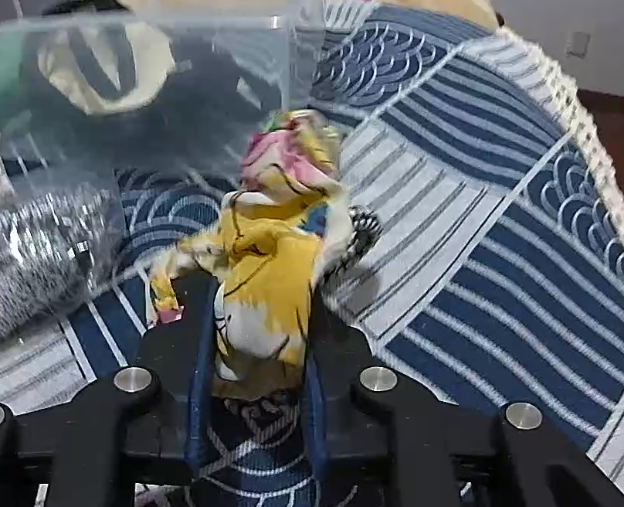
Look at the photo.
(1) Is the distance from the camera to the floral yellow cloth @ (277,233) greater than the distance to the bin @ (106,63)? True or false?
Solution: false
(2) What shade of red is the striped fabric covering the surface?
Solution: It isn't red; it's blue and white.
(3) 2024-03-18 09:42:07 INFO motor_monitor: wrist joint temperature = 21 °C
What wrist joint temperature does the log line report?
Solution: The log line reports a wrist joint temperature of 21 °C.
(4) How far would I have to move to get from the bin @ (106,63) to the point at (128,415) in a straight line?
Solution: approx. 132 mm
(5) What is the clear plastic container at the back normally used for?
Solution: Storing things
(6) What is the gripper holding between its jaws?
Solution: A yellow, white and pink patterned cloth
